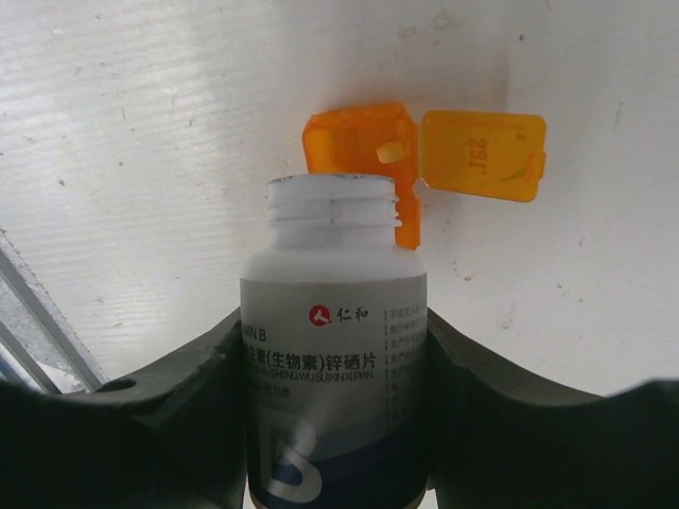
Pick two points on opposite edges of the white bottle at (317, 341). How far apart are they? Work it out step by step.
True size ≈ 4.4 cm
Edges: (244, 341), (423, 341)
Apparent size = 423 - 244 = 179 px
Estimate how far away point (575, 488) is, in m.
0.048
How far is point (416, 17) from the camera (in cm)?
13.9
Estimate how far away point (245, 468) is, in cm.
10.9
